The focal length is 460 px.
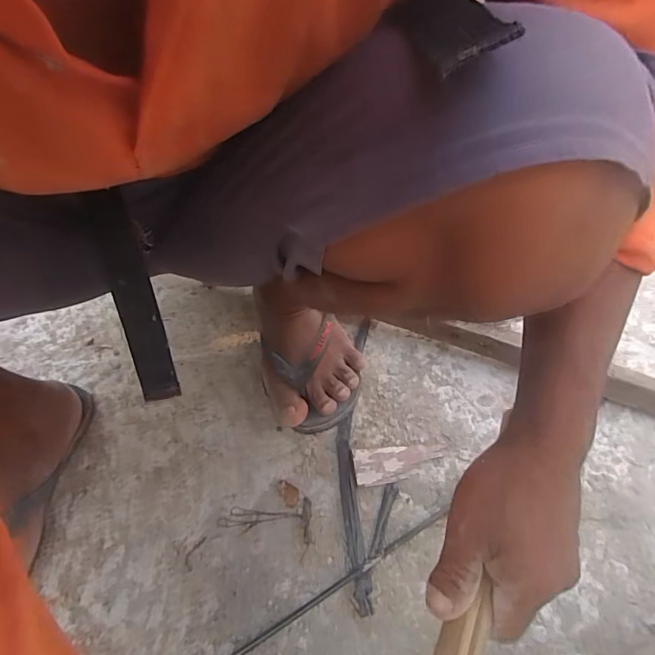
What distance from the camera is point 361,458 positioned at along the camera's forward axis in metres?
0.46

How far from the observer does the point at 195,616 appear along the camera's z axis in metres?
0.38

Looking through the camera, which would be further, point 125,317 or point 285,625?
point 285,625

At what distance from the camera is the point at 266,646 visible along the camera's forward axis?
36.6cm

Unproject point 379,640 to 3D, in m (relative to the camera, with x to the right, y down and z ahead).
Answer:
(0.042, 0.261, 0.368)

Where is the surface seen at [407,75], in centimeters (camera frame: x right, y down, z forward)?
(3.0, -9.2, 17.5)

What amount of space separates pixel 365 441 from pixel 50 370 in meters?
0.38

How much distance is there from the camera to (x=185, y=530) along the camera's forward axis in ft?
1.41

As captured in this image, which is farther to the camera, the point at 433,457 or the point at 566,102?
the point at 433,457

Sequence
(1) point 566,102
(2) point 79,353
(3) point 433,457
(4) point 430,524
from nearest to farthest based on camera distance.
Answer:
(1) point 566,102
(4) point 430,524
(3) point 433,457
(2) point 79,353

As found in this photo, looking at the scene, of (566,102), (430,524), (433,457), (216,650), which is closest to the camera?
(566,102)

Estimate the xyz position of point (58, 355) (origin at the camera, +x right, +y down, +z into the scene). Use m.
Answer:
(-0.326, 0.036, 0.563)

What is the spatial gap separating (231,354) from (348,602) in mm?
298

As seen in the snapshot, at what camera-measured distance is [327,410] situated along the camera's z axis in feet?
1.56

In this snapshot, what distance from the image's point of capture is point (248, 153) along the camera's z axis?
257 mm

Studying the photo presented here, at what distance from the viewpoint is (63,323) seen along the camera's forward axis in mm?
592

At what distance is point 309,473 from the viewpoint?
1.513ft

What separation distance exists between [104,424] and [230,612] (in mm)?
243

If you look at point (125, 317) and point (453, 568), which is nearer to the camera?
point (453, 568)

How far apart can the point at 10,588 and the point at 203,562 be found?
0.832 ft

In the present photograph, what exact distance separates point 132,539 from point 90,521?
0.05 m

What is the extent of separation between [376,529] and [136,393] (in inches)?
12.02

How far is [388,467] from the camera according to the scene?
45.5cm
